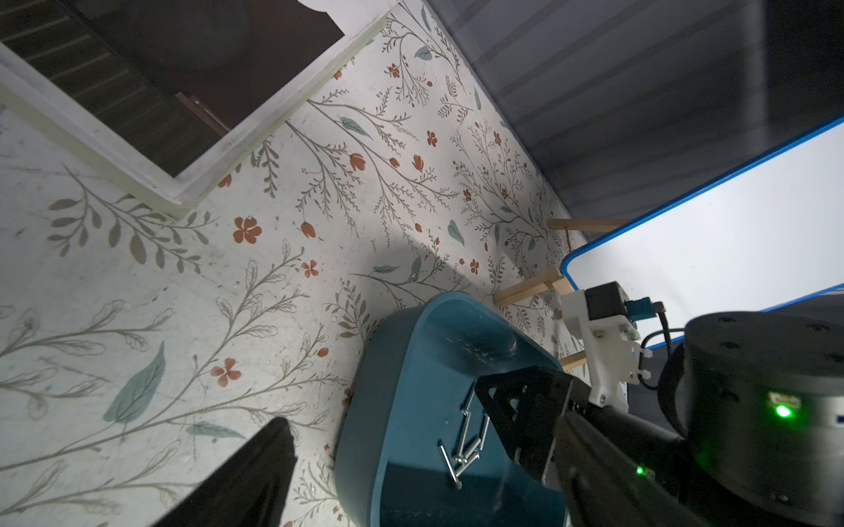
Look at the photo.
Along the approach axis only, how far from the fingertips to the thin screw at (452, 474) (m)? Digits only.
0.090

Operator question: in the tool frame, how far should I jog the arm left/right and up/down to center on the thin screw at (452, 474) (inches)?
1.1 right / 7.2 down

